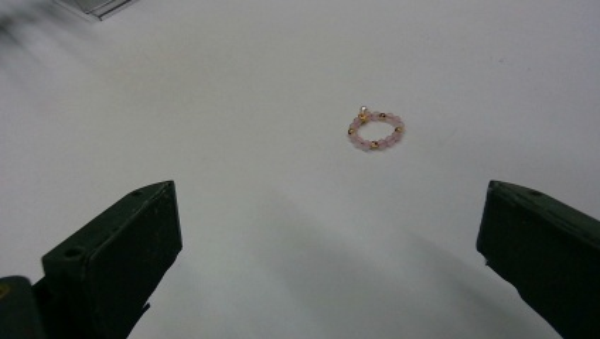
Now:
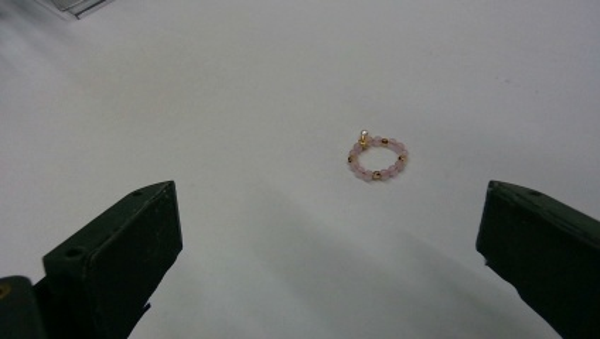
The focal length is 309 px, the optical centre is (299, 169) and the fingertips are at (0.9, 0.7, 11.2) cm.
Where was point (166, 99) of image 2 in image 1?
[180, 87]
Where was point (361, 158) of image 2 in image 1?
[360, 131]
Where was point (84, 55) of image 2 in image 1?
[106, 51]
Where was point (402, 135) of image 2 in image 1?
[398, 110]
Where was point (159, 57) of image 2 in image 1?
[174, 50]
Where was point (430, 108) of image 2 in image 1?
[427, 85]
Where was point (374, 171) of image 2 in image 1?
[372, 141]
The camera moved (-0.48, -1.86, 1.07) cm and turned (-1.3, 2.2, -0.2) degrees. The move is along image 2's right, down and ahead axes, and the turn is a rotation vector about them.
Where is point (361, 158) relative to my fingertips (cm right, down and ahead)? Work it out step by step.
Same point in image 1: (360, 131)
Lens distortion: small
Corrected for the turn = (360, 131) rotated by (1.3, -2.2, 0.2) degrees = (348, 124)
Disparity in y = 124 - 158 = -34 px
Pixels from centre = 124 - 169 = -45 px
Depth = (focal length × move down - pixels from centre × move ahead) / disparity = (309 × (-1.86) - (-45) × 1.07) / (-34) = (-574.74 - (-48.15)) / (-34) = -526.59 / (-34) = 15.5 cm
Right of the camera = (x - centre x) × depth / focal length = (361 - 299) × 15.5 / 309 = 3.1 cm
Down from the camera = (y - centre y) × depth / focal length = (158 - 169) × 15.5 / 309 = -0.6 cm
From the fingertips = (right, down, depth) - fingertips = (3.1, -0.6, 15.5) - (0.9, 0.7, 11.2) = (2.2, -1.3, 4.3) cm
Between the fingers? no
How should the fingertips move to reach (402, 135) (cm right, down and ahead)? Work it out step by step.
Same point in image 1: (398, 110)
Lens distortion: small
Corrected for the turn = (398, 110) rotated by (1.3, -2.2, 0.2) degrees = (386, 104)
Disparity in y = 104 - 135 = -31 px
Pixels from centre = 104 - 169 = -65 px
Depth = (focal length × move down - pixels from centre × move ahead) / disparity = (309 × (-1.86) - (-65) × 1.07) / (-31) = (-574.74 - (-69.55)) / (-31) = -505.19 / (-31) = 16.3 cm
Right of the camera = (x - centre x) × depth / focal length = (402 - 299) × 16.3 / 309 = 5.4 cm
Down from the camera = (y - centre y) × depth / focal length = (135 - 169) × 16.3 / 309 = -1.8 cm
From the fingertips = (right, down, depth) - fingertips = (5.4, -1.8, 16.3) - (0.9, 0.7, 11.2) = (4.5, -2.5, 5.1) cm
Between the fingers? no
